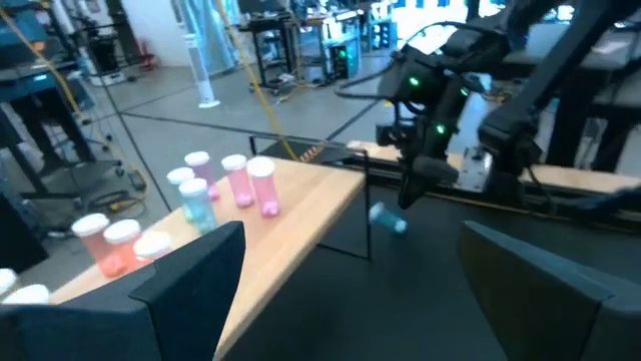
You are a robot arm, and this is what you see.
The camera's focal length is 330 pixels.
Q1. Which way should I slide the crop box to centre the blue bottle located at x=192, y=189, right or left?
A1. Left.

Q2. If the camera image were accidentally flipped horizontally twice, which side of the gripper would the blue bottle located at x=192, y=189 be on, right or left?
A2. Left.

